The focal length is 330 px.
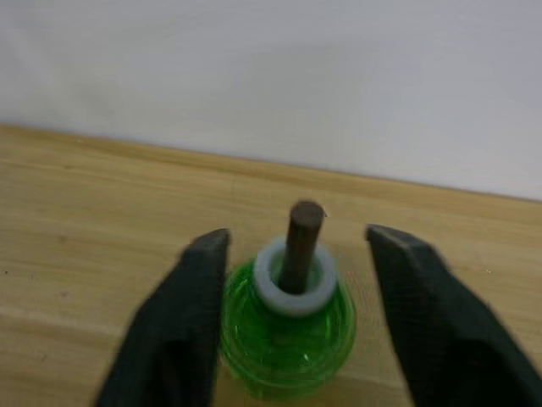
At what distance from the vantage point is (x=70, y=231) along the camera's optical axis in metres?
0.133

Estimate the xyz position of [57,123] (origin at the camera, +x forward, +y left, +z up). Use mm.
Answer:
(173, 114, 43)

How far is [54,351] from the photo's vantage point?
0.102 meters

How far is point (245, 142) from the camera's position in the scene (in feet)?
0.540

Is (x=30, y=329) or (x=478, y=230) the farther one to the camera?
(x=478, y=230)

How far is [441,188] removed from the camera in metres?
0.161

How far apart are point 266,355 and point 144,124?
5.10 inches

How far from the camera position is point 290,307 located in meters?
0.082

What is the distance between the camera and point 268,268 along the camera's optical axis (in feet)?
0.279

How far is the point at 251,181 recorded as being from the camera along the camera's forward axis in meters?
0.157

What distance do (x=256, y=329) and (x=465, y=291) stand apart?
0.169ft

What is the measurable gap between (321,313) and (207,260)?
3.2 cm

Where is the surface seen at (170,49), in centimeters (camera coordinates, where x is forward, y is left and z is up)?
(13.9, 4.3, 6.6)

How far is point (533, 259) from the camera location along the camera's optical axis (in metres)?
0.138

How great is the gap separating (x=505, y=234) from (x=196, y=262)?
140 millimetres

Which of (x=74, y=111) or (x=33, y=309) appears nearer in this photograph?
(x=33, y=309)

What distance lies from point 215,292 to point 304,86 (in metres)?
0.100

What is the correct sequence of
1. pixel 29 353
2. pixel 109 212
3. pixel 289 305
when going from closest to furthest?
pixel 289 305, pixel 29 353, pixel 109 212

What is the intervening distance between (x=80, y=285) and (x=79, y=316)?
0.041 ft

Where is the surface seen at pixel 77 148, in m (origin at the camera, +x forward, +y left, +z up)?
(0.166, 0.099, 0.028)

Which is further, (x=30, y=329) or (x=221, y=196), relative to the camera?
(x=221, y=196)

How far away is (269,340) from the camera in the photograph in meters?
0.088

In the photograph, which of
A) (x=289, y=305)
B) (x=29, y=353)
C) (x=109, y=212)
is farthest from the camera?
(x=109, y=212)
